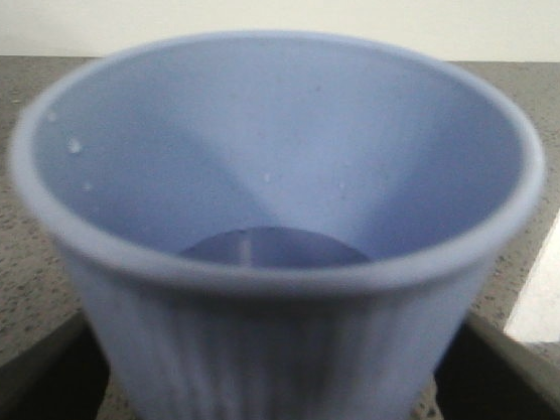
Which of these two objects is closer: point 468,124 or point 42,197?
point 42,197

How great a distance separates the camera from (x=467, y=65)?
15.42 inches

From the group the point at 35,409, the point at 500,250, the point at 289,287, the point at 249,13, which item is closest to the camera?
the point at 289,287

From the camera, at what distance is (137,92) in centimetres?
10.4

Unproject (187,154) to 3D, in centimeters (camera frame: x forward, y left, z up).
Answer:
(11.9, 2.2, 1.3)

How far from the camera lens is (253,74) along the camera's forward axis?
4.53 inches

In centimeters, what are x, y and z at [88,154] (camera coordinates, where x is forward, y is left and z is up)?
(9.3, 3.6, 1.0)

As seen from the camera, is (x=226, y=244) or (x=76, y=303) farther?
(x=76, y=303)

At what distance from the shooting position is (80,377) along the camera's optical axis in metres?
0.098

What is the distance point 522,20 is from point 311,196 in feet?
1.141

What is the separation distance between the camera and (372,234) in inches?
4.85

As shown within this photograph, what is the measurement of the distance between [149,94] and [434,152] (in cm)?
6.1

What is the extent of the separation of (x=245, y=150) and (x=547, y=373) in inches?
3.12

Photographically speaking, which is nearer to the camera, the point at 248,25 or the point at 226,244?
the point at 226,244

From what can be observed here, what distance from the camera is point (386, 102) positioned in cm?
10.8

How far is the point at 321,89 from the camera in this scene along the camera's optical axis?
0.114 meters

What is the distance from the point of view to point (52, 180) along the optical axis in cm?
7.9

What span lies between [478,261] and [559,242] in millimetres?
192

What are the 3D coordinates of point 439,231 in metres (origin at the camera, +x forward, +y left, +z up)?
(0.097, -0.031, -0.004)

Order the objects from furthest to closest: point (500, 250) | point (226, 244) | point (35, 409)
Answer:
point (500, 250) → point (226, 244) → point (35, 409)

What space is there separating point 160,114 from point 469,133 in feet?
0.212

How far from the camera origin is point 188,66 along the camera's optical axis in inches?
4.35

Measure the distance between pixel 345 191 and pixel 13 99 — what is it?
0.913 ft
